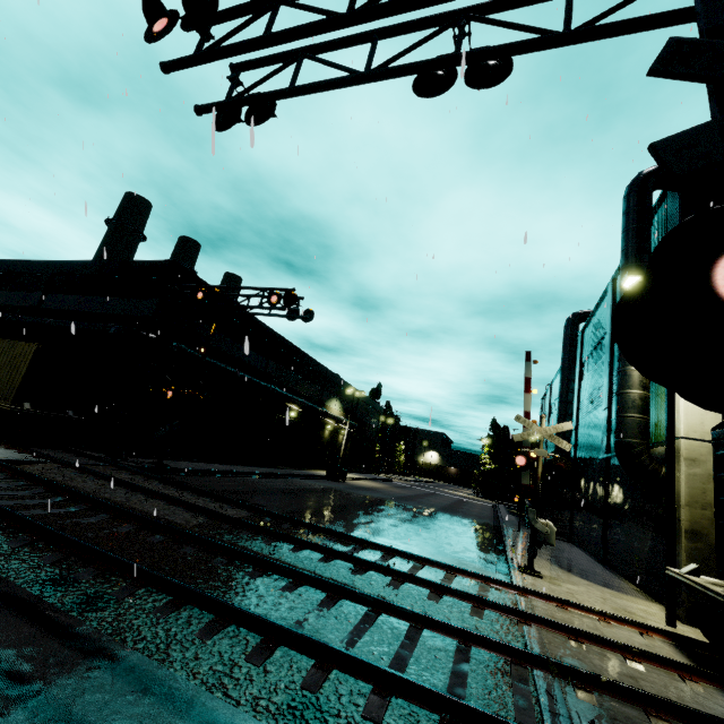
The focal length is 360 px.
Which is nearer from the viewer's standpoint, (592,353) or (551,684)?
(551,684)

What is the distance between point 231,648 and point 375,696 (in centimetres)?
182

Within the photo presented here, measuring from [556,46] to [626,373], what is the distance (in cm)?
1139

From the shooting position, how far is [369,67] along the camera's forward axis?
5617 mm

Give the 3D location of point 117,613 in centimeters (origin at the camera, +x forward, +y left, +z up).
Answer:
(479, 324, -333)

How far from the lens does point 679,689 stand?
5.74 metres

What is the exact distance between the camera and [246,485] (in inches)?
750

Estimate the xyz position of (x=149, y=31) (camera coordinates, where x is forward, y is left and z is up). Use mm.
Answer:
(5805, 3401, 5306)

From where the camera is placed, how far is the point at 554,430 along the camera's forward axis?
1252 centimetres

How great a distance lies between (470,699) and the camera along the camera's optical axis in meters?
4.42

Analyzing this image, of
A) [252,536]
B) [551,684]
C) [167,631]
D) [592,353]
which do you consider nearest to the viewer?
[167,631]

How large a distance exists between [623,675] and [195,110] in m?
12.2

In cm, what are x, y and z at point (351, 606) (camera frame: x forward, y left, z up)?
(636, 19, -431)

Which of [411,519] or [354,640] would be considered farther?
[411,519]

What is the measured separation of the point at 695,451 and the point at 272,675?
41.4ft

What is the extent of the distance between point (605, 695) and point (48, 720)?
654 centimetres

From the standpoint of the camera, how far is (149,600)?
5.14 metres

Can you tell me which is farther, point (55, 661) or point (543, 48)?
point (543, 48)

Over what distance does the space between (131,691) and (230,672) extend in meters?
0.96

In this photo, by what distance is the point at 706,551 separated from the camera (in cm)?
987

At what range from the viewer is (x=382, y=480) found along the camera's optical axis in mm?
52062

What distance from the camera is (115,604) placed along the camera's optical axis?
16.3 ft

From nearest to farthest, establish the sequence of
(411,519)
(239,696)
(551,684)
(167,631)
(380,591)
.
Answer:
(239,696)
(167,631)
(551,684)
(380,591)
(411,519)
